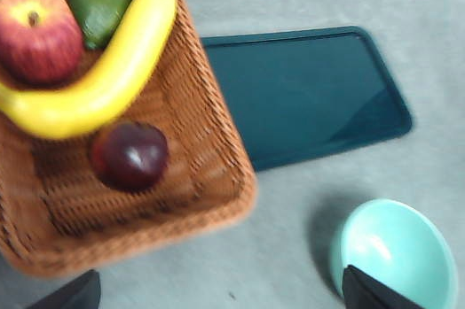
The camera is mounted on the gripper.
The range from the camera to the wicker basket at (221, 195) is 34.8 cm.
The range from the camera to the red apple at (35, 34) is 30.9 cm.
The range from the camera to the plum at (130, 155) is 30.2 cm.
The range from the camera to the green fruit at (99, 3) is 35.5 cm.
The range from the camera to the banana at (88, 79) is 34.0 cm.
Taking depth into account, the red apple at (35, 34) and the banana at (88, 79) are 5.1 cm apart.
